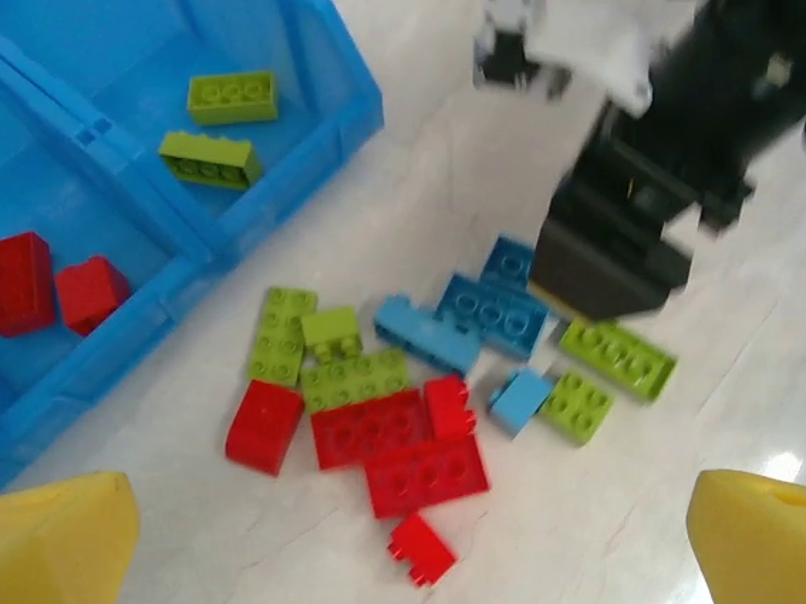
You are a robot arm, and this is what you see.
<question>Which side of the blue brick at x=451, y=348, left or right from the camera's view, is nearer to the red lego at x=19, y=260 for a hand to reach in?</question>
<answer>Left</answer>
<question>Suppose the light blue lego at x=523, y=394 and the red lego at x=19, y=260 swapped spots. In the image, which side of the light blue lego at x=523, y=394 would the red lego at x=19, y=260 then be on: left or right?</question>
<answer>Right</answer>
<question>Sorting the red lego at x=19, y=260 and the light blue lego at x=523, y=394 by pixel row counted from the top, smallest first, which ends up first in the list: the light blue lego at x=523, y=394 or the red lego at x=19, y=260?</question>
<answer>The red lego</answer>
